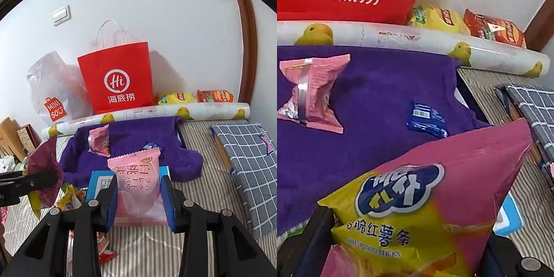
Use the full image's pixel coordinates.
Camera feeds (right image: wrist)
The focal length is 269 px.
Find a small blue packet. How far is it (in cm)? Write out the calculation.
Pixel: (426, 118)
Opposite edges: (409, 114), (445, 125)
Span in pixels = sqrt((445 - 409)^2 + (125 - 114)^2) = 38 px
Physical span ≈ 4.9 cm
Distance = focal length * physical span / span in pixels = 269 * 4.9 / 38 = 34.7 cm
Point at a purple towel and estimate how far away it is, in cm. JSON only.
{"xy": [324, 140], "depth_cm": 29.3}
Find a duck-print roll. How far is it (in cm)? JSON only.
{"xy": [324, 36], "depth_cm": 32.9}
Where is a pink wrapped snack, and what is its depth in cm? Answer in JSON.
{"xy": [310, 93], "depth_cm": 26.2}
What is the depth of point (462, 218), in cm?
8.3
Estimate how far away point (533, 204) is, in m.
0.355
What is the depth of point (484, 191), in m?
0.081
